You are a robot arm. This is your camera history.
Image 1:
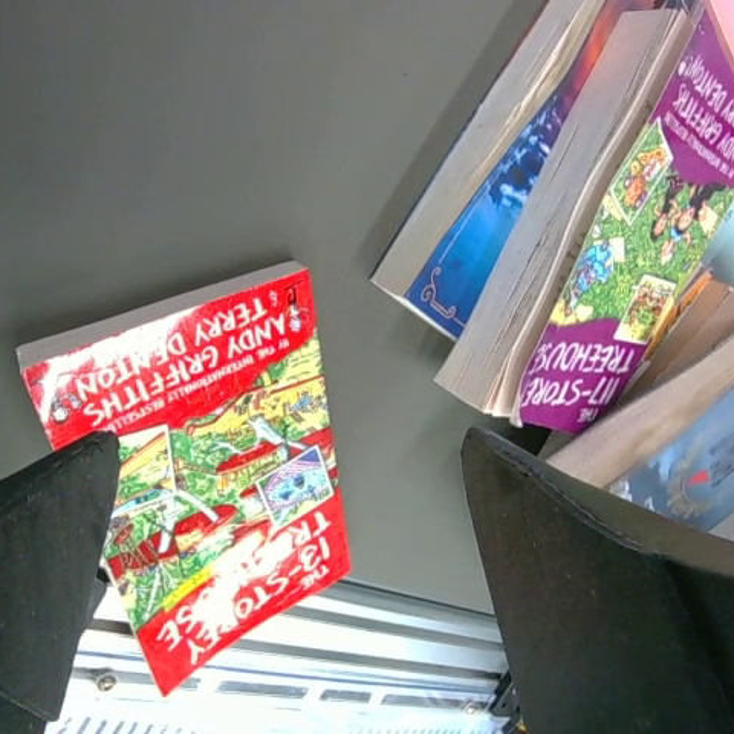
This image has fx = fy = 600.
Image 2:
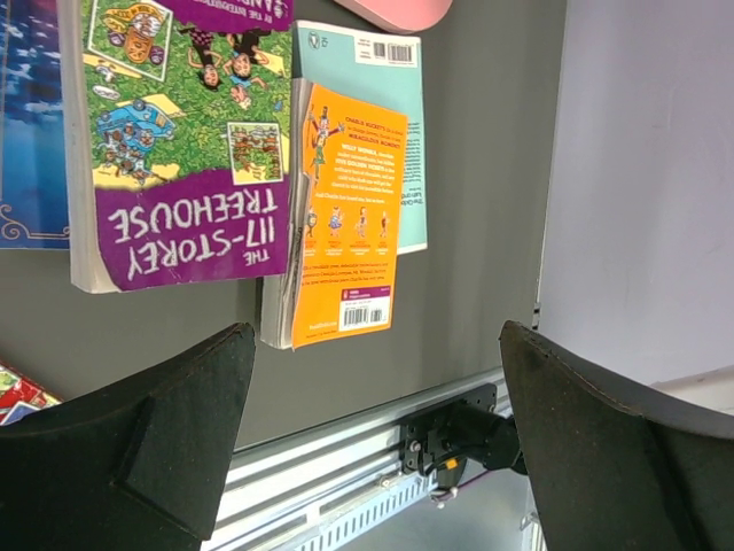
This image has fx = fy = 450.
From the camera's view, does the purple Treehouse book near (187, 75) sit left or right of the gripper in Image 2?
left
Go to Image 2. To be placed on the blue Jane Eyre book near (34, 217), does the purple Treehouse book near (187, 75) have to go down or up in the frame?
down
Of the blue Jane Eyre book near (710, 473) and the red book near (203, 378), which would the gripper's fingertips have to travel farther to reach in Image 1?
the blue Jane Eyre book
